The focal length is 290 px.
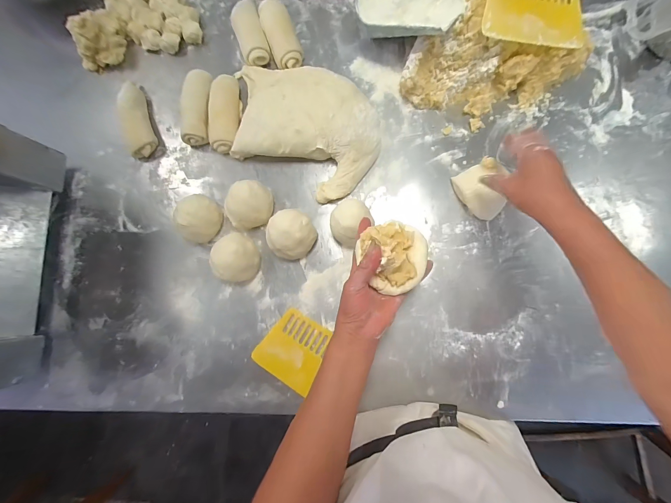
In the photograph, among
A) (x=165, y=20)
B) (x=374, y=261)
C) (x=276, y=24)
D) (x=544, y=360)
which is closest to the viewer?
(x=374, y=261)

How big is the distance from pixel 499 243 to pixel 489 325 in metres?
0.140

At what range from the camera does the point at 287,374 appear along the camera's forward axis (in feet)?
1.631

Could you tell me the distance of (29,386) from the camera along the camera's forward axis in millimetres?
508

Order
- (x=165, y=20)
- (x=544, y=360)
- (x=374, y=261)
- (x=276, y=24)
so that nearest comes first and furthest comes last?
(x=374, y=261) < (x=544, y=360) < (x=276, y=24) < (x=165, y=20)

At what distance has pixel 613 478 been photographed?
1.002 meters

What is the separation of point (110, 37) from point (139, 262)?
45.6 cm

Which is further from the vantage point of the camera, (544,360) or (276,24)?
(276,24)

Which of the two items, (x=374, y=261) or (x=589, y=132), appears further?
(x=589, y=132)

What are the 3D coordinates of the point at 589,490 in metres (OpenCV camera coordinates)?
(0.907, 0.850, 1.017)

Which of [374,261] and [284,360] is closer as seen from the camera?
[374,261]

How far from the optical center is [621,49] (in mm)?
503

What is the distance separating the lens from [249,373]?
19.89 inches

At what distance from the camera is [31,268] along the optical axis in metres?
0.551

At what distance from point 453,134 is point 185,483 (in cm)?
176.3

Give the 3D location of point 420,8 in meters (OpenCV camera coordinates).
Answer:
(0.139, -0.397, 0.467)

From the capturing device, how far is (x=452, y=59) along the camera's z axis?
0.498 meters

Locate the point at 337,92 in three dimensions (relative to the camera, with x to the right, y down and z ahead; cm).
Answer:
(0.5, -27.9, 50.4)

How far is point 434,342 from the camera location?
48.5 centimetres

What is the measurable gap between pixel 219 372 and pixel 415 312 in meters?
0.360

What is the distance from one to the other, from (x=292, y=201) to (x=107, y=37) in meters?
0.495

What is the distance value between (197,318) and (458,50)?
2.163 ft

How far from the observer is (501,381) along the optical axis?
46.3 centimetres
